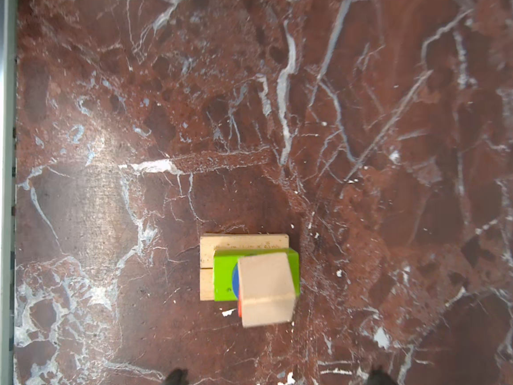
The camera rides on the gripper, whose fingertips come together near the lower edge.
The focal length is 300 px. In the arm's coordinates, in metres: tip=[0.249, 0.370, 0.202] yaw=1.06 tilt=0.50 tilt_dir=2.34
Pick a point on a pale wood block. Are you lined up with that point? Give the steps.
Pale wood block: at (269, 295)
Going straight down, the gripper lands at: (251, 312)
Error right in the picture ≈ 0.010 m
Error up in the picture ≈ 0.009 m
Picture right, in the arm's axes = (cos(yaw), sin(yaw)) = (cos(1.06), sin(1.06)) = (0.489, 0.872)
Picture up, in the arm's axes = (-sin(yaw), cos(yaw)) = (-0.872, 0.489)
Move = error right * picture right + error up * picture up = 0.010 * (0.489, 0.872) + 0.009 * (-0.872, 0.489) = (-0.003, 0.013) m
New position = tip + move = (0.249, 0.370) + (-0.003, 0.013) = (0.246, 0.383) m
Length of the move = sqrt((-0.003)^2 + 0.013^2) = 0.013 m
Lined up (within 0.02 m)? 0.013 < 0.02, so yes
